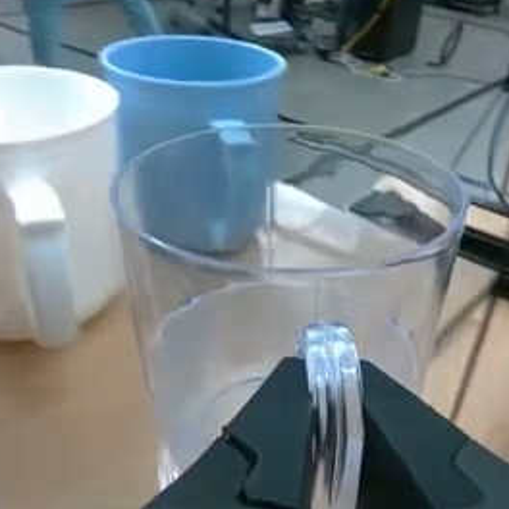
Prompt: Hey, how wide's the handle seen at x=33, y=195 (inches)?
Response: Something like 0.5 inches.

